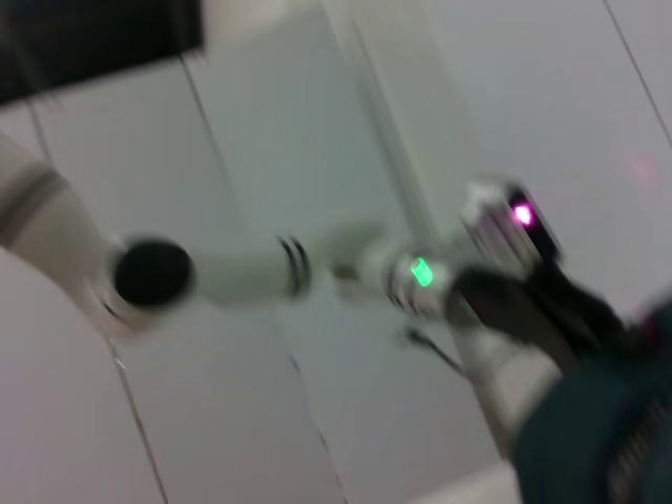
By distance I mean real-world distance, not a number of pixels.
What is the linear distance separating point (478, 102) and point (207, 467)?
1.012 meters

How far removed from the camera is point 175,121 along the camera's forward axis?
1529 mm

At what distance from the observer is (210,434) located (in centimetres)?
148.7

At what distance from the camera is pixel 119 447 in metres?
1.456

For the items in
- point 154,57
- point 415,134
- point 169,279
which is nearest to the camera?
point 169,279

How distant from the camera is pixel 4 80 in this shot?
12.814 feet

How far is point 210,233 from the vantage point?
4.957ft

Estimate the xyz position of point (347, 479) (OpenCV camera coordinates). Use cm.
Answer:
(0.9, 52.2, 148.0)

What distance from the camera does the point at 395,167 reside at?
1.467m

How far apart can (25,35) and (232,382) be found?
3.294 meters

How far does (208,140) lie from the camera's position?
1524 millimetres

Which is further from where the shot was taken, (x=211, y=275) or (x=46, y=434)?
(x=46, y=434)

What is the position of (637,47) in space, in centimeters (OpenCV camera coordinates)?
(31.0, -21.7, 67.5)

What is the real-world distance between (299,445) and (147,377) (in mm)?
390

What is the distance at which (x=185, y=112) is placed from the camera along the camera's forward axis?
1.532m

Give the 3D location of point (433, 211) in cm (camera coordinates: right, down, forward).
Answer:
(18.8, -8.9, 132.9)

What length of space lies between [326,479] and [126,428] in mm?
472

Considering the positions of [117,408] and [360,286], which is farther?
[117,408]

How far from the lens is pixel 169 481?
1.453 meters

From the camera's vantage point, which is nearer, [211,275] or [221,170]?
[211,275]

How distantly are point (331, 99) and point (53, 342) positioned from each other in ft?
2.801

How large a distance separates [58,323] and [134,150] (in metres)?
0.440

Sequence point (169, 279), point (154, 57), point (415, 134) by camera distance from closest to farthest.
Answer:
1. point (169, 279)
2. point (415, 134)
3. point (154, 57)
